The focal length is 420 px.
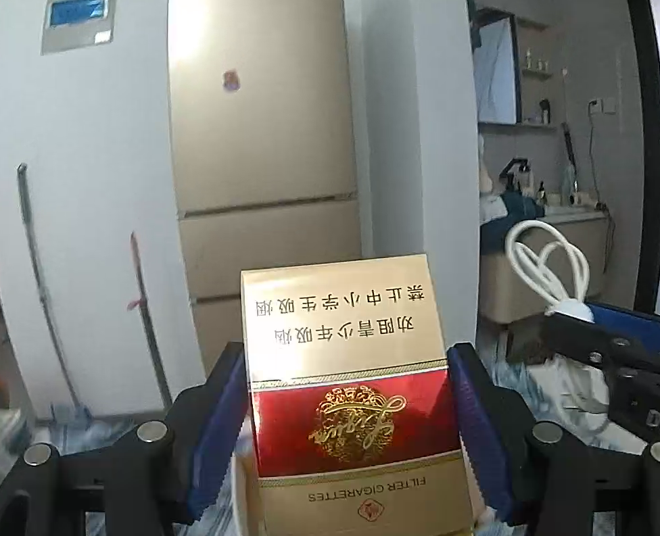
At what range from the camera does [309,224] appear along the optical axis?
1.189m

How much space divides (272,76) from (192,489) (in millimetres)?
1155

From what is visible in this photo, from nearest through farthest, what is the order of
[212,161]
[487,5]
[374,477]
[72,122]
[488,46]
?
[374,477]
[212,161]
[72,122]
[487,5]
[488,46]

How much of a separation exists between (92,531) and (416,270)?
404 millimetres

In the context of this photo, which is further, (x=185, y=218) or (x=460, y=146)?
(x=460, y=146)

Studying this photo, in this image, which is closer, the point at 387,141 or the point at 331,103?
the point at 331,103

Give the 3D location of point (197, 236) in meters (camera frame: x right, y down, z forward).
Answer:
(-0.368, -0.084, 1.107)

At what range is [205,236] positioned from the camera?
1.115 meters

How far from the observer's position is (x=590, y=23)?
1611mm

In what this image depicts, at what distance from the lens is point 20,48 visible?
1179 millimetres

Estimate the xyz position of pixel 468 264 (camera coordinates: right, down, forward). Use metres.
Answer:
(0.505, -0.009, 1.465)

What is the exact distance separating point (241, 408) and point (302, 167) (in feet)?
3.582

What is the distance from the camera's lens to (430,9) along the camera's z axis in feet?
3.962

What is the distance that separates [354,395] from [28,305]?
1.857 metres

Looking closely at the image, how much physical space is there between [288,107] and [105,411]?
5.033 feet

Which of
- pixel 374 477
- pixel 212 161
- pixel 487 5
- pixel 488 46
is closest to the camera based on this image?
pixel 374 477

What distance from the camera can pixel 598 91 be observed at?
1.704m

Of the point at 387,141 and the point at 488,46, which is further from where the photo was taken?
the point at 488,46

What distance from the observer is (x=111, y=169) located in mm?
1432

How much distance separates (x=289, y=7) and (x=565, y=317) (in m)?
1.172

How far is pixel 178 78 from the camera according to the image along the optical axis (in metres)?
0.991

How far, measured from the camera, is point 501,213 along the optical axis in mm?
1455

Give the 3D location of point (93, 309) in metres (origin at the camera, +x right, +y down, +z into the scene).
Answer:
(-0.981, 0.186, 1.523)
